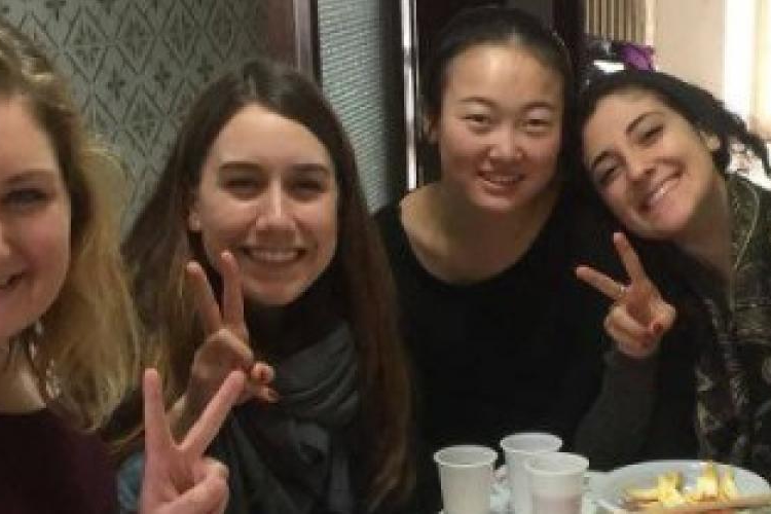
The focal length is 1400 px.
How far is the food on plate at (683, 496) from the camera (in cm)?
152.1
